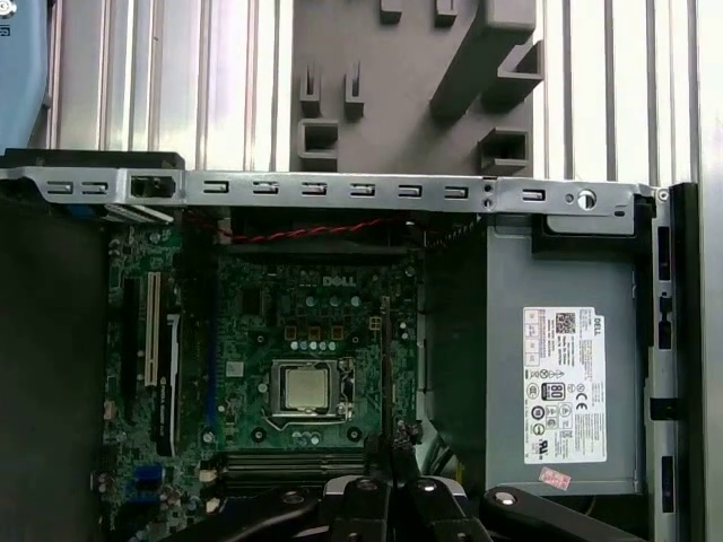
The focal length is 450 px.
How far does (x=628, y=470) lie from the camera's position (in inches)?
8.75

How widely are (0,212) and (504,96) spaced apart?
36.1cm

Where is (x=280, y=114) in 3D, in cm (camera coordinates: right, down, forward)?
(-6.8, -13.6, 37.6)

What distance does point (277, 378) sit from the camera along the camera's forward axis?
13.71 inches

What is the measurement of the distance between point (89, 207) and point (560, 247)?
0.769 feet

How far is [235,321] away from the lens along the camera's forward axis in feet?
1.160

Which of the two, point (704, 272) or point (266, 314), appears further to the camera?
point (266, 314)

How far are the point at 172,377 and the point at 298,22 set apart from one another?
0.994 ft

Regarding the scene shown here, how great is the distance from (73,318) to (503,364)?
0.925 ft

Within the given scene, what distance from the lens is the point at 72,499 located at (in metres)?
0.305

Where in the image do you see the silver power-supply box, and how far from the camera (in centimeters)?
[565,374], 22.3 centimeters

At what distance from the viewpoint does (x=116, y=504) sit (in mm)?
336

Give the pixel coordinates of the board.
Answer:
(284, 317)

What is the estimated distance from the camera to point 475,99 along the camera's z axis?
0.383 metres

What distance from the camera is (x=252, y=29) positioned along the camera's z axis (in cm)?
37.8

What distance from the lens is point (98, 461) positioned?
33.4 centimetres

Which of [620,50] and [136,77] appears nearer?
[136,77]

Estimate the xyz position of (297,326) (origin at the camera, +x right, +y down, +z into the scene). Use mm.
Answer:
(-51, 40, 355)

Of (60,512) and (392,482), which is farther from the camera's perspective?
(60,512)

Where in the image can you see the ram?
[384, 374]
